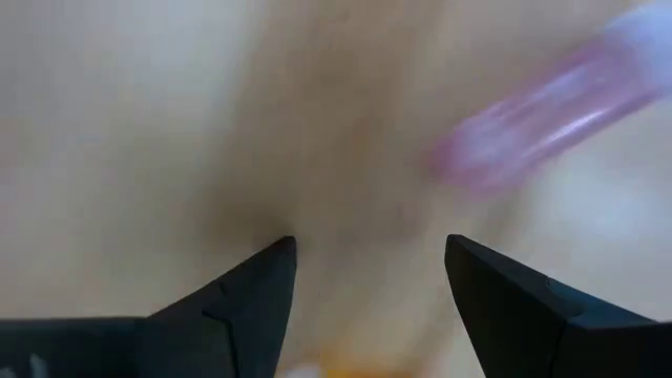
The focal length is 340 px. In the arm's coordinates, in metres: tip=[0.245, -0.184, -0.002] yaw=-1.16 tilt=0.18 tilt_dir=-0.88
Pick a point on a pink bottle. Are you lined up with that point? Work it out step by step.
Pink bottle: pixel (612, 78)
Where the gripper would land: (366, 243)
Offset right in the image ≈ 0.081 m
Offset up in the image ≈ 0.053 m
Image right, in the arm's axes = (cos(yaw), sin(yaw)) = (cos(-1.16), sin(-1.16)) = (0.399, -0.917)
Image up, in the arm's axes = (-sin(yaw), cos(yaw)) = (0.917, 0.399)
Move = offset right · image right + offset up · image up = 0.081 · (0.399, -0.917) + 0.053 · (0.917, 0.399) = (0.081, -0.053) m
Goal = tip + move = (0.245, -0.184) + (0.081, -0.053) = (0.326, -0.237) m
Distance to move = √(0.081² + (-0.053)²) = 0.097 m
Lined up (within 0.02 m)? 0.097 ≥ 0.02, so no
